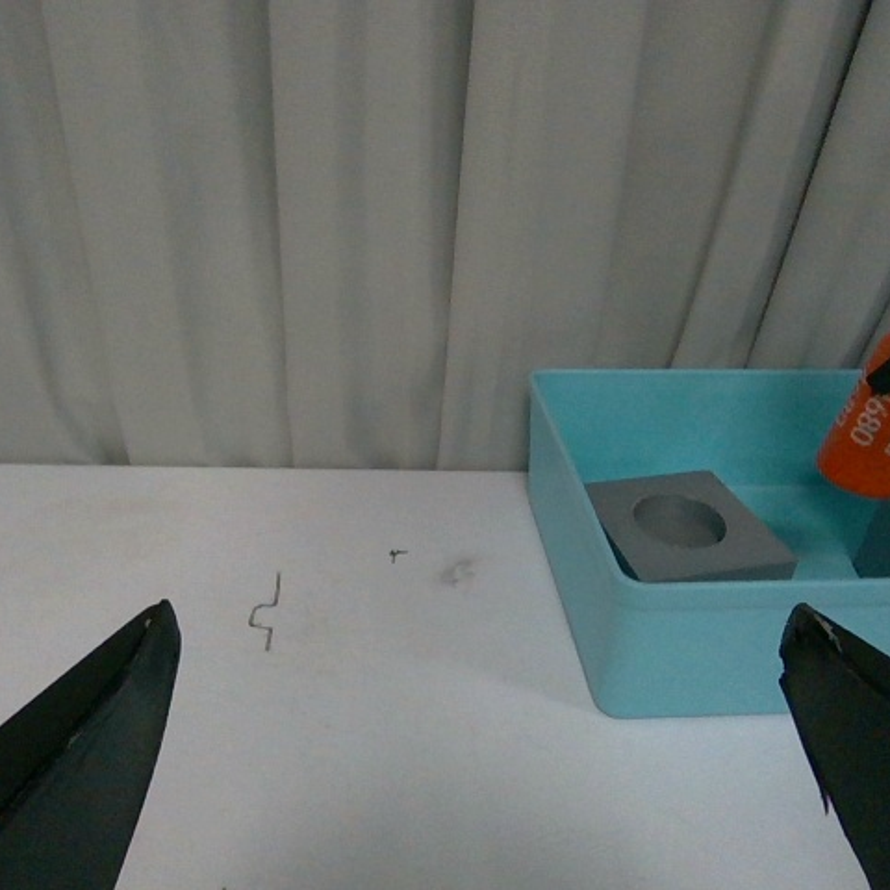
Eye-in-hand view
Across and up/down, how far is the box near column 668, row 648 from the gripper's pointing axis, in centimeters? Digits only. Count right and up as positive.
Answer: (+12.5, -19.5)
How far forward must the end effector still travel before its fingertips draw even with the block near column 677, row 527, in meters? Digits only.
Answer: 0.271
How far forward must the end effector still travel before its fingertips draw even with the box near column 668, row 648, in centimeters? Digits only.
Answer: 19.1
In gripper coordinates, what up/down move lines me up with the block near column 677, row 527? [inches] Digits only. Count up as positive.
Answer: -7.1
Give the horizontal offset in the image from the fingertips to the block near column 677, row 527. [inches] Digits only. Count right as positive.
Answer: +6.0
